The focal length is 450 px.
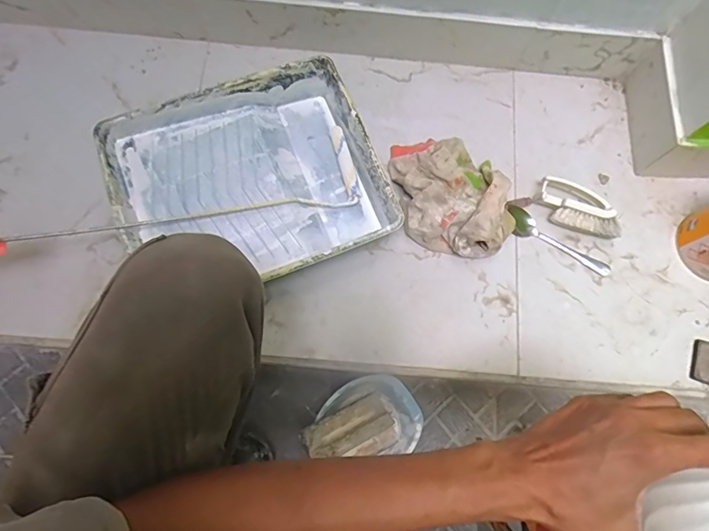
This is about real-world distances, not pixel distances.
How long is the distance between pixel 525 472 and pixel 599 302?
41.9cm

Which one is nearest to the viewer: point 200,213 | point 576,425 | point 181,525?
point 181,525

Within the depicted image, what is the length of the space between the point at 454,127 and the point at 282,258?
0.34 meters

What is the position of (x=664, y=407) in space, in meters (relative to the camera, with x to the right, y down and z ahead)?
(0.213, 0.098, 0.312)

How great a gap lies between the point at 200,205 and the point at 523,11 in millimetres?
525

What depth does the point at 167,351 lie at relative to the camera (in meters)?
0.32

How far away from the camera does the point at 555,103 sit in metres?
0.72

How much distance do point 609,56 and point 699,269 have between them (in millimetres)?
345

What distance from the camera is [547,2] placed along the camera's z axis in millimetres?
625

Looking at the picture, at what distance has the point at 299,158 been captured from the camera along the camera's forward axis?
66.8 cm

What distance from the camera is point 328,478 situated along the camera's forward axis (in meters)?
0.31

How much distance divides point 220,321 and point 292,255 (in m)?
0.28

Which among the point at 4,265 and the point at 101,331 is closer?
the point at 101,331

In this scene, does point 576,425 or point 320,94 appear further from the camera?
point 320,94

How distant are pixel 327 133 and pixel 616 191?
44.6 cm

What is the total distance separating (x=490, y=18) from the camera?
2.099 feet

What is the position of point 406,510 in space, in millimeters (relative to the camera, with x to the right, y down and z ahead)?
(35, 162, 299)

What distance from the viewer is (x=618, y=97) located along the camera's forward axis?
730mm

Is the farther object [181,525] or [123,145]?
[123,145]

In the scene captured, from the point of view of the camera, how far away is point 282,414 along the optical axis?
66.4cm

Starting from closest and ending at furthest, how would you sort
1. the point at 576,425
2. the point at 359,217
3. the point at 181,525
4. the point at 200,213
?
the point at 181,525 < the point at 576,425 < the point at 200,213 < the point at 359,217

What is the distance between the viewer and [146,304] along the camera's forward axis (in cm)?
31.2

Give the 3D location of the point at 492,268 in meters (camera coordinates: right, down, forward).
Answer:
(0.198, 0.005, 0.651)
